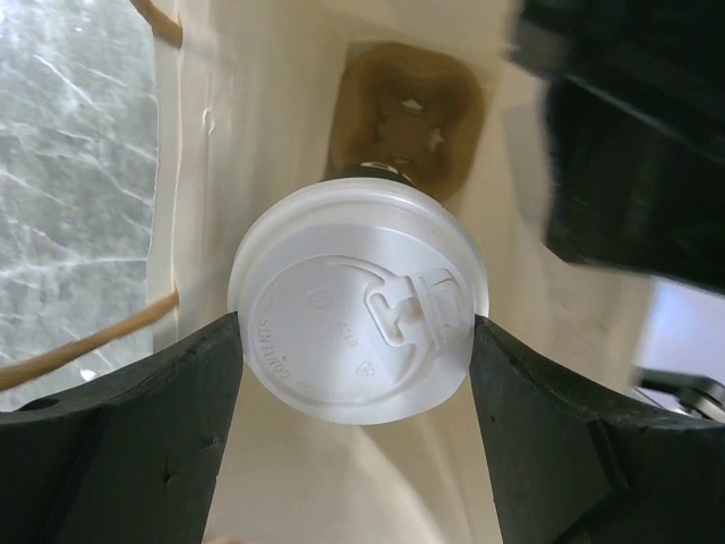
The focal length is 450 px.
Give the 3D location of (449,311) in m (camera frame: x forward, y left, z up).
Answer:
(0.134, -0.023, -0.013)

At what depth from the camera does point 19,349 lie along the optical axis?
0.303m

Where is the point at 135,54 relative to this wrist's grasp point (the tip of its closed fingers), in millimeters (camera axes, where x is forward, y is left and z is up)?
(138, 148, 158)

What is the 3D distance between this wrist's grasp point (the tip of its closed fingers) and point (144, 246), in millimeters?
238

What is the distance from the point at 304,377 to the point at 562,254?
0.090m

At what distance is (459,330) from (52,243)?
11.39 inches

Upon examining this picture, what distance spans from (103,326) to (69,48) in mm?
186

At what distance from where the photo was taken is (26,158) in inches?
10.85

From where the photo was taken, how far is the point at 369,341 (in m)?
0.138

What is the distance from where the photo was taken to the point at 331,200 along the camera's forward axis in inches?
5.22

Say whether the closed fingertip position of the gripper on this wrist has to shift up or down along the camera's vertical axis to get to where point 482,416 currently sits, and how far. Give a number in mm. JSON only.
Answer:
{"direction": "down", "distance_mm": 24}

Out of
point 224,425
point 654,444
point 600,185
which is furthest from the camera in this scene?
point 224,425

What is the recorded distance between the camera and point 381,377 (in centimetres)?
14.2

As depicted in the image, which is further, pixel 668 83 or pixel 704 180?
pixel 704 180

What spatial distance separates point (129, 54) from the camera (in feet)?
0.939

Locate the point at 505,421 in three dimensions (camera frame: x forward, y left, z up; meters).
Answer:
(0.105, -0.032, -0.036)

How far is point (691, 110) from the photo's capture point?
6.2cm

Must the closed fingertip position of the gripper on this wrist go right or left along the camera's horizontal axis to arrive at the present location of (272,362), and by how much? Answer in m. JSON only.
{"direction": "left", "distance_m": 0.026}

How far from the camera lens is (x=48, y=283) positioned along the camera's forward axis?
300mm

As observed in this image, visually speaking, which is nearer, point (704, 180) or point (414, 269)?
point (704, 180)

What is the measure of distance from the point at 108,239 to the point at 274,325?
23.4 centimetres

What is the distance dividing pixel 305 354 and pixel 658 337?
2.024 feet

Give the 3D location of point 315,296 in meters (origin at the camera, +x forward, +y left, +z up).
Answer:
(0.135, 0.017, -0.008)

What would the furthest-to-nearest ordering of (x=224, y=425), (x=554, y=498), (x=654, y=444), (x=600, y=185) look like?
(x=224, y=425) > (x=600, y=185) > (x=554, y=498) > (x=654, y=444)

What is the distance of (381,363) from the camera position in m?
0.140

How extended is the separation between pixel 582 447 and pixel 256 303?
98 mm

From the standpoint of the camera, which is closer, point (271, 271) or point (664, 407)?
point (271, 271)
